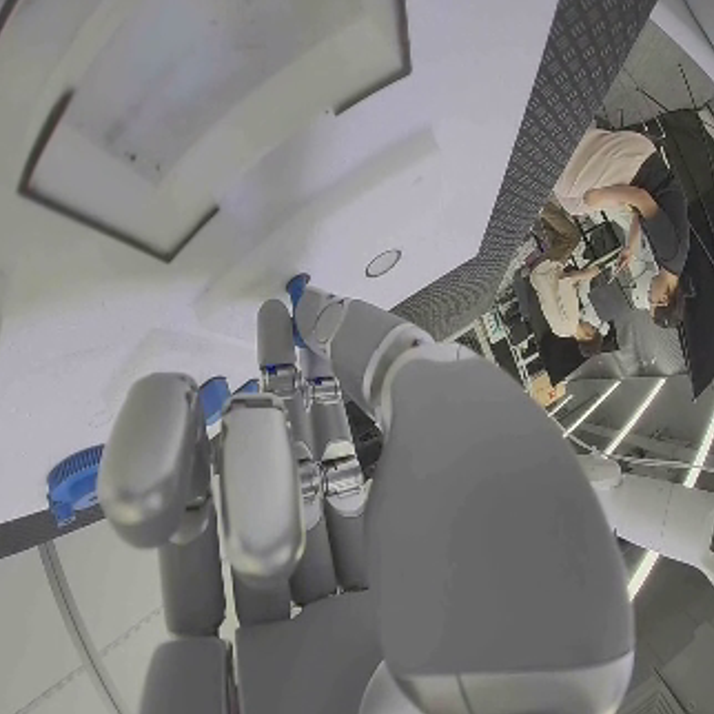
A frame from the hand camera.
- Which of these two is further from the camera: the point at (158,355), the point at (537,315)? Return JSON.
- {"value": "point at (537,315)"}
- Work out how far the point at (415,189) is from the point at (315,267). (in inches) A rough figure will do. Return JSON.
- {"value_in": 2}
- Distance from camera to the point at (293,289): does it exceed 12 inches? Return JSON.
- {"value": false}
